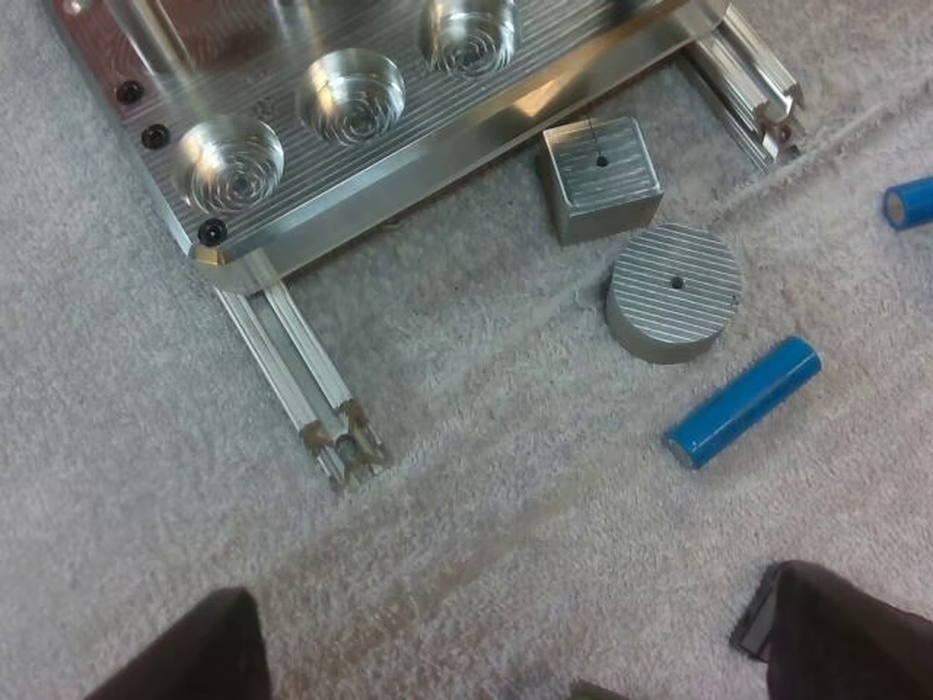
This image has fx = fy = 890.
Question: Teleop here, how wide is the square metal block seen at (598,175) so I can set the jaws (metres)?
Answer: 0.045 m

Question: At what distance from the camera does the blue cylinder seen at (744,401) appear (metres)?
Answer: 0.342 m

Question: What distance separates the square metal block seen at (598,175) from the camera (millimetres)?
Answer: 355 mm

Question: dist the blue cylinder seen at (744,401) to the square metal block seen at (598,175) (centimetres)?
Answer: 10.6 cm

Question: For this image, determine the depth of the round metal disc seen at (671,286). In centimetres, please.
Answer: 34.3 cm

